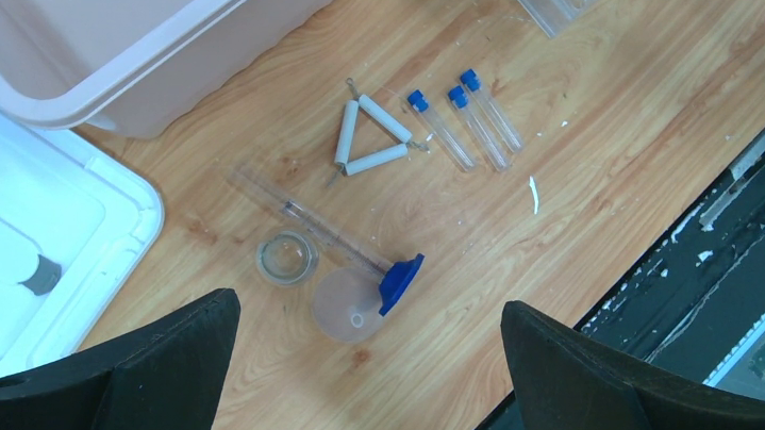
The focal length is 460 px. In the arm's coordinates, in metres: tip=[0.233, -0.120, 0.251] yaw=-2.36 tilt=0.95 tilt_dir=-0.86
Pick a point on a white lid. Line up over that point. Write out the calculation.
White lid: pixel (21, 196)
Spot straight below the gripper: (345, 287)
Error right in the picture ~ -0.258 m
Error up in the picture ~ 0.069 m
Picture right, in the arm's axes = (cos(yaw), sin(yaw)) = (cos(-2.36), sin(-2.36)) = (-0.710, -0.704)
Picture up, in the arm's axes = (-sin(yaw), cos(yaw)) = (0.704, -0.710)
Move = error right * picture right + error up * picture up = -0.258 * (-0.710, -0.704) + 0.069 * (0.704, -0.710) = (0.232, 0.133) m
Target = tip + move = (0.233, -0.120) + (0.232, 0.133) = (0.465, 0.013) m
Length of the move = sqrt(0.232**2 + 0.133**2) = 0.267 m
Already lined up (within 0.02 m)? 0.267 >= 0.02, so no
